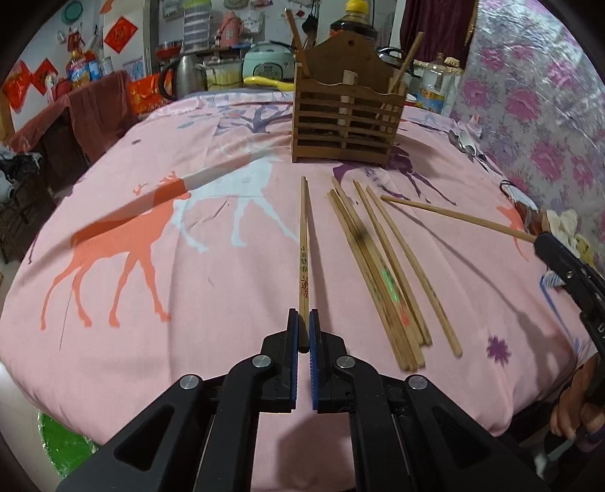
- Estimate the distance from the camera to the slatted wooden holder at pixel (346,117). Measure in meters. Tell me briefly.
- Maybe 0.257 m.
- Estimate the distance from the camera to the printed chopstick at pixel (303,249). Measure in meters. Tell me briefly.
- Roughly 0.186 m from the viewpoint.
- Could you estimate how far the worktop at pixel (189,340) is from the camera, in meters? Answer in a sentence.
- Its depth is about 0.139 m.
